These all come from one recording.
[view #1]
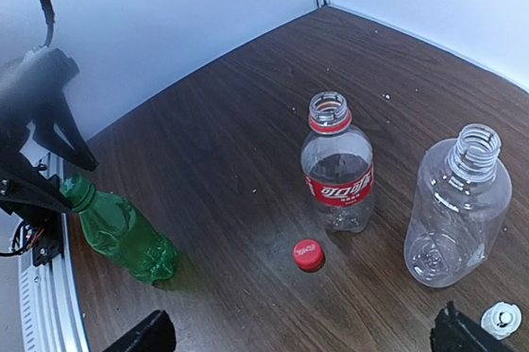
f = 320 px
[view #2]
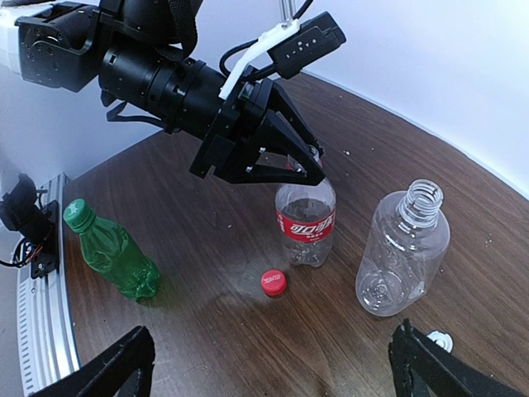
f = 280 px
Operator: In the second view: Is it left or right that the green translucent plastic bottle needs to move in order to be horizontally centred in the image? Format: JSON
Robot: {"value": "right"}
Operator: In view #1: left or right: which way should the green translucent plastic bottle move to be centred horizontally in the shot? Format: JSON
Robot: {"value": "right"}
